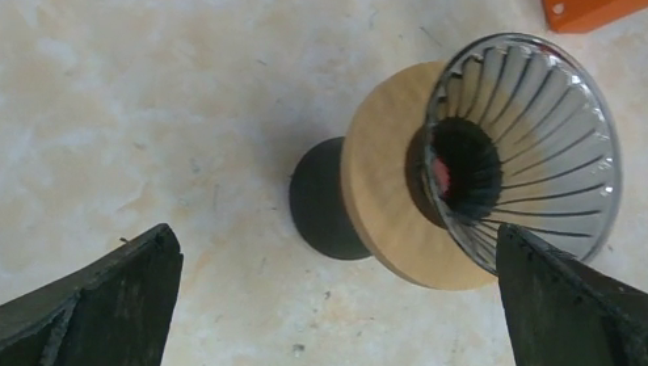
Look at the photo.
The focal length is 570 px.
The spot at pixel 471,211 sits 29.6 cm from the camera.
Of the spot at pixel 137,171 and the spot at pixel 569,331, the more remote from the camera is the spot at pixel 137,171.
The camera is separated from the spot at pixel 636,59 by 57.0 cm.
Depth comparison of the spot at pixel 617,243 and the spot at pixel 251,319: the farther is the spot at pixel 617,243.
